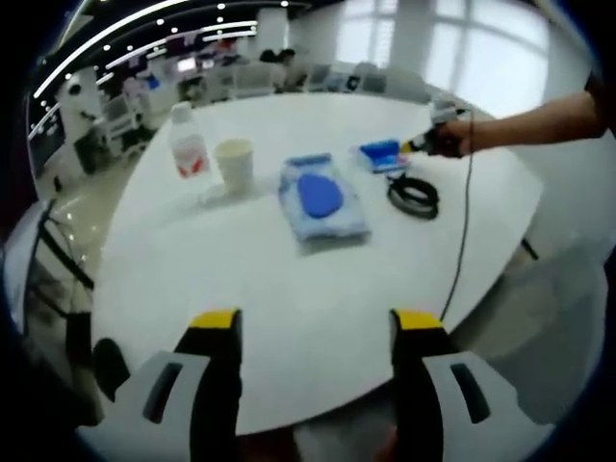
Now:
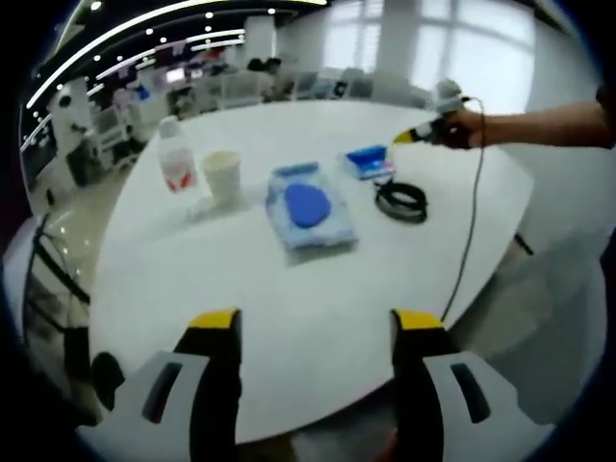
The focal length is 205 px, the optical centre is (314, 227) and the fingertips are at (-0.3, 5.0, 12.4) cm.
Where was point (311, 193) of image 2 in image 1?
[324, 184]
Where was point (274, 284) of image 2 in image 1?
[285, 274]
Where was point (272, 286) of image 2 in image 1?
[282, 276]
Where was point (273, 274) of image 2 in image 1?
[284, 264]
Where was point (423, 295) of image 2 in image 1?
[429, 292]
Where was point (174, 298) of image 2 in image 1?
[182, 285]
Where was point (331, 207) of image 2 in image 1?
[344, 199]
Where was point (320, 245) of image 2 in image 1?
[332, 236]
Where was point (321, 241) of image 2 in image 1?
[334, 232]
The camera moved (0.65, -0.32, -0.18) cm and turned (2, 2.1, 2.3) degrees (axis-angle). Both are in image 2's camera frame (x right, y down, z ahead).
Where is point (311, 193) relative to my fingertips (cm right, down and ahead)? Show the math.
In image 1: (324, 184)
Lens distortion: small
With the camera's turn undone = (324, 184) rotated by (-2, -2.1, -2.3) degrees = (315, 191)
Parallax in x = 315 - 311 = 4 px, too small to triangulate
Depth by eye ≈ 36.5 cm
Right of the camera = (x - centre x) × depth / focal length = (311 - 314) × 36.5 / 205 = -0.5 cm
Down from the camera = (y - centre y) × depth / focal length = (193 - 227) × 36.5 / 205 = -6.1 cm
From the fingertips = (right, down, depth) - fingertips = (-0.5, -6.1, 36.5) - (-0.3, 5.0, 12.4) = (-0.2, -11.1, 24.1) cm
If I closed now, would that point be between the fingertips? no
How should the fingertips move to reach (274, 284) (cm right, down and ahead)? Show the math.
In image 1: (285, 274)
Lens distortion: small
With the camera's turn undone = (285, 274) rotated by (-2, -2.1, -2.3) degrees = (279, 283)
Parallax in x = 279 - 274 = 5 px, too small to triangulate
Depth by eye ≈ 24.7 cm
Right of the camera ≈ -4.9 cm
Down from the camera ≈ 7.1 cm
From the fingertips = (right, down, depth) - fingertips = (-4.9, 7.1, 24.7) - (-0.3, 5.0, 12.4) = (-4.6, 2.1, 12.3) cm
If I closed now, would that point be between the fingertips? no
